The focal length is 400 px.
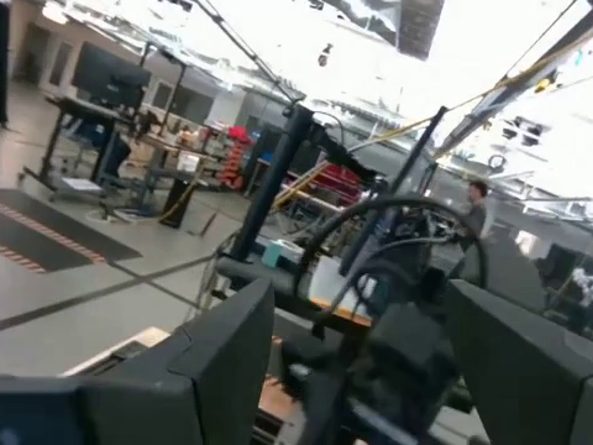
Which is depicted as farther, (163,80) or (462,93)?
(163,80)

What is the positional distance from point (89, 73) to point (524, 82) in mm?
3514

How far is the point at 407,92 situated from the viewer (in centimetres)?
440.1

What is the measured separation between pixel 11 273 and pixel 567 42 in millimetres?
3215

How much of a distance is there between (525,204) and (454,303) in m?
5.150

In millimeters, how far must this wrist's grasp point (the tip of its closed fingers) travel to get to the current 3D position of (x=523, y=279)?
235

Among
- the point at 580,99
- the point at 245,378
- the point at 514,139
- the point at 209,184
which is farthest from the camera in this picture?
the point at 209,184

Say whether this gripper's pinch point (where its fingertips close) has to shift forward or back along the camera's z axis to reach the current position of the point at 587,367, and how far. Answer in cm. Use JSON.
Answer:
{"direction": "back", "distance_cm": 5.1}

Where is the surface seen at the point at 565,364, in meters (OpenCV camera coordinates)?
(0.042, 0.022, 0.059)

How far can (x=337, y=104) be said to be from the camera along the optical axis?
4.697 metres

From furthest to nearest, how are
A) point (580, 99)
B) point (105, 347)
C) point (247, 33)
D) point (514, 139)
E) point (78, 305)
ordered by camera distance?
point (247, 33)
point (514, 139)
point (580, 99)
point (78, 305)
point (105, 347)

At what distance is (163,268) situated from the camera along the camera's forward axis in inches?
130.11

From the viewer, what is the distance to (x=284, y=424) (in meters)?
0.637

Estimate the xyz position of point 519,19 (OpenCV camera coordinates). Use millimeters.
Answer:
(1604, -1462, 2758)

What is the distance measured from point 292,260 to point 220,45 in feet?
14.771

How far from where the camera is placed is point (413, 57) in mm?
3965

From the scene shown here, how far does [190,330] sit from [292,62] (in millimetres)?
5106

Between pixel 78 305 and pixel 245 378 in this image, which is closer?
pixel 245 378

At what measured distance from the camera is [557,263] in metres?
4.399

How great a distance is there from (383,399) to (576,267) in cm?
513.2

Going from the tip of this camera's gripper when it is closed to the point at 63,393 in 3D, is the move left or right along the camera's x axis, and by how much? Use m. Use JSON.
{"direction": "left", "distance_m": 0.039}

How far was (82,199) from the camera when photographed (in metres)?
4.038

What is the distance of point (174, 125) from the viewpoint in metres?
4.677

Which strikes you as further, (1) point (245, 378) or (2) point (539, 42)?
(2) point (539, 42)

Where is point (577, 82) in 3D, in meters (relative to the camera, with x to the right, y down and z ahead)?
(2.577, -1.287, 3.474)

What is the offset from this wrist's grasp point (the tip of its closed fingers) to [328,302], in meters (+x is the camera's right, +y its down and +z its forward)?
(0.055, 0.160, 0.793)

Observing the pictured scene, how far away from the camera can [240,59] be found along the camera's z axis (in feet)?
16.019
